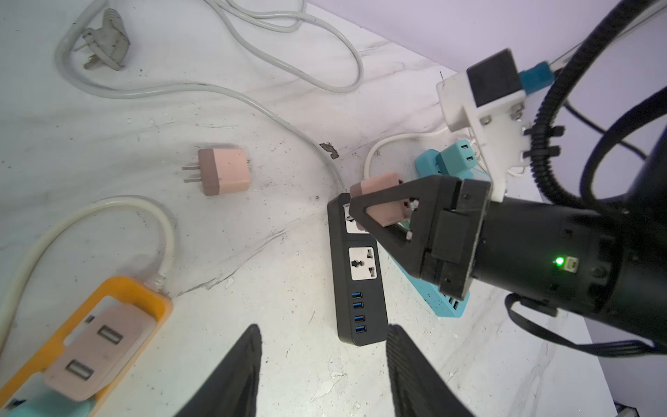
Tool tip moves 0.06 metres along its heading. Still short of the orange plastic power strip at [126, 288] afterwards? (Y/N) Y.
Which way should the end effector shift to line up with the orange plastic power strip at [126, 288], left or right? left
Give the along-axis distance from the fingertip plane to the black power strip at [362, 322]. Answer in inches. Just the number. 4
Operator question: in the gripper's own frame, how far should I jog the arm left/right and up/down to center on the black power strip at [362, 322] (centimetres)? right: 4, down: 13
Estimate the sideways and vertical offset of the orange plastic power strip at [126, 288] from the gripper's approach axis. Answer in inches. left: 6, down: 2
